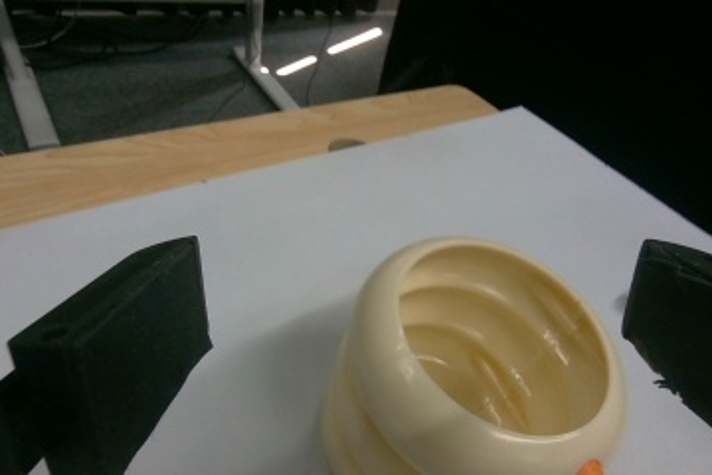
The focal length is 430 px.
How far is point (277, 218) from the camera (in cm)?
30.1
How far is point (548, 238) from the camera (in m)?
0.359
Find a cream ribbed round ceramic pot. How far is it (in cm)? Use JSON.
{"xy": [477, 388], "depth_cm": 23.4}
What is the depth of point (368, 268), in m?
0.288
